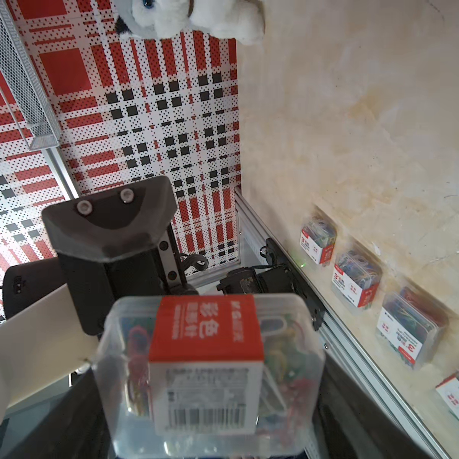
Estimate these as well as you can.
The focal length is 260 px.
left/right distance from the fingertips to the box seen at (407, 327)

Right by 19.7 cm.

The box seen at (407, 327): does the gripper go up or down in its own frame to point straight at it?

Down.

